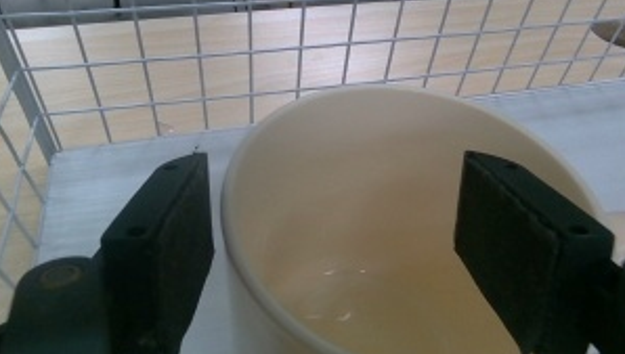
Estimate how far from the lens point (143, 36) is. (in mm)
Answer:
~330 mm
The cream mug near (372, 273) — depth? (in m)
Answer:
~0.178 m
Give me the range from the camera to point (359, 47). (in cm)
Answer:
~33.8 cm
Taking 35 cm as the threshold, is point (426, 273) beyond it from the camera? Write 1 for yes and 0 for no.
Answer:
0
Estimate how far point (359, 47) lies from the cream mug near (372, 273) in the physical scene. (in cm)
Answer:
~20.9 cm
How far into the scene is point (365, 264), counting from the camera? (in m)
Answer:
~0.178 m
